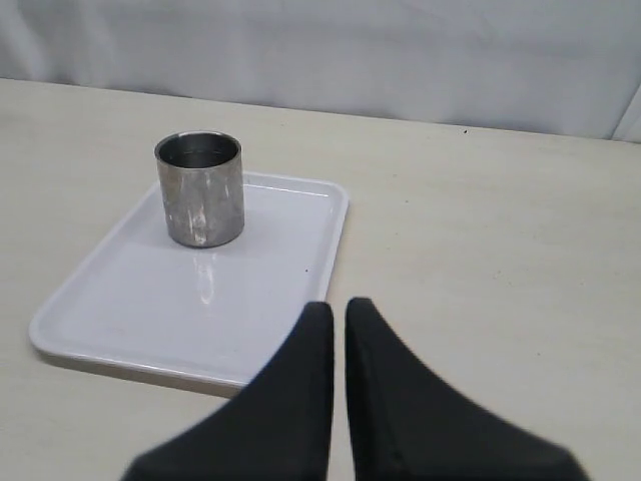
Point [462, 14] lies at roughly 0.623 meters from the camera.
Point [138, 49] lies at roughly 0.721 meters from the camera.
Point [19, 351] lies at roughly 0.331 meters from the camera.
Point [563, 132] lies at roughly 0.685 meters from the camera.
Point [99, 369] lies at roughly 0.325 meters from the camera.
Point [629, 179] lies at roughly 0.590 meters from the camera.
